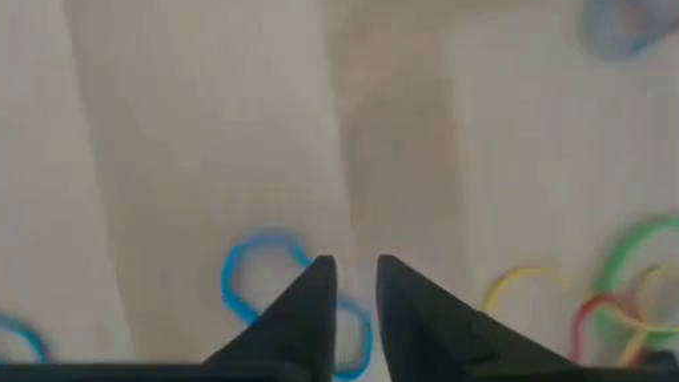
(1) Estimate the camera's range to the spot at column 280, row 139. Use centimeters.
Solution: 16 centimetres
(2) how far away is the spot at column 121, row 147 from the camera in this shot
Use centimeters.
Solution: 15 centimetres
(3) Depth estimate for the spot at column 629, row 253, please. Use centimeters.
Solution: 19 centimetres
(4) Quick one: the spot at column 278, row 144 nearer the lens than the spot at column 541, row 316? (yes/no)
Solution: yes
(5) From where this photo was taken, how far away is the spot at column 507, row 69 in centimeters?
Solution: 18 centimetres
